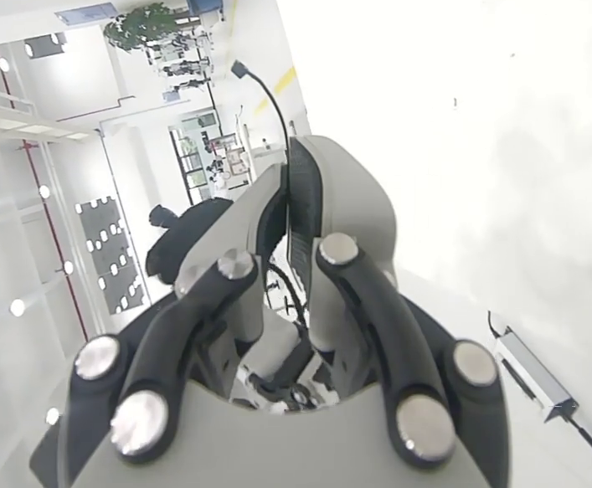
- Has pixel <133, 127> got more than 110 inches of space between it and the camera? (yes/no)
- Yes
- nearer the camera? pixel <310, 69> or pixel <380, 86>
- Pixel <380, 86> is in front.
- What's the distance from my viewpoint to pixel <356, 141>?
- That's 21.9 inches.
- Say the depth of pixel <545, 276>.
- About 12.0 inches from the camera.
